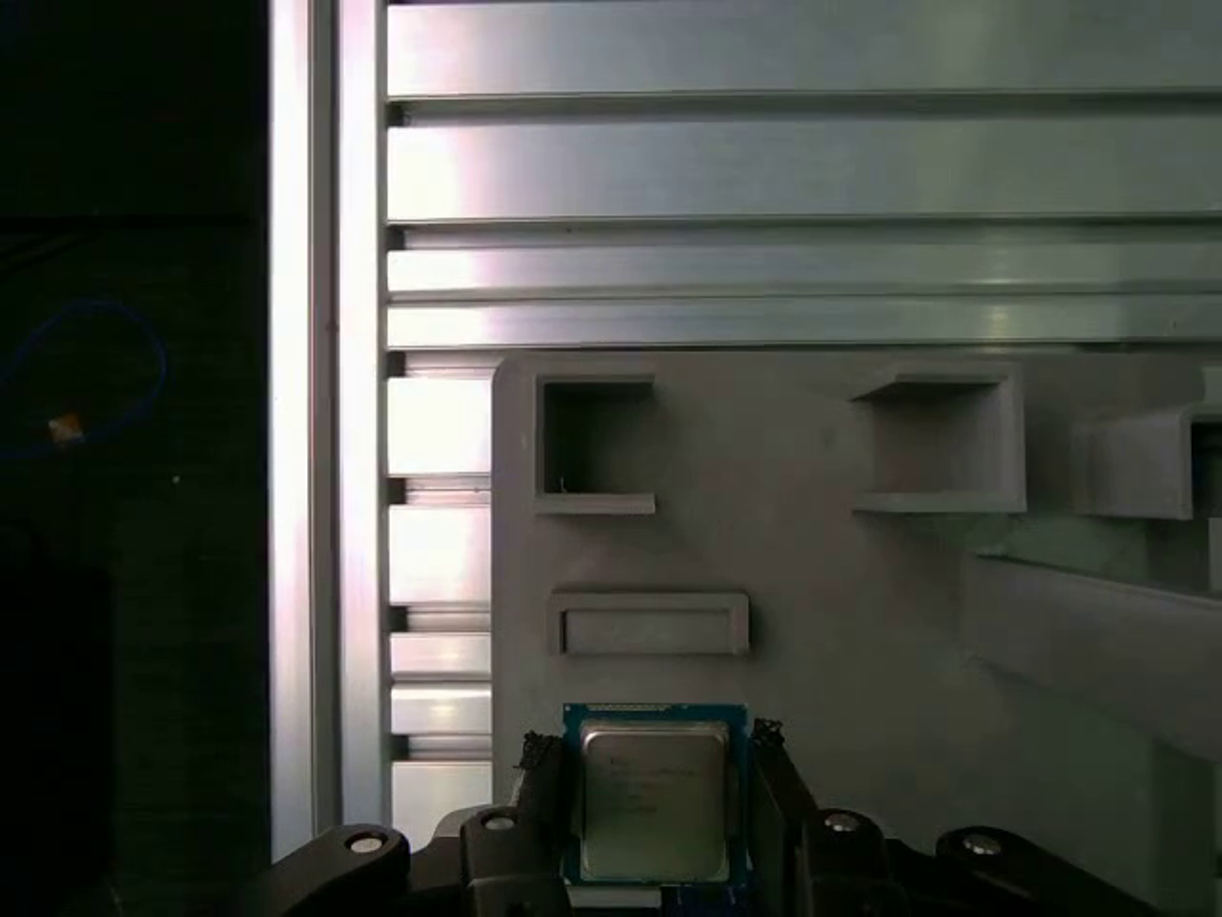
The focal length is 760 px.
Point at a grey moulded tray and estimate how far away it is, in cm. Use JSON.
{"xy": [948, 444], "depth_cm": 22.1}
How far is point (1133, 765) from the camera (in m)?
0.23
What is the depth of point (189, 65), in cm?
110.4
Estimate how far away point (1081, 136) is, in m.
0.24
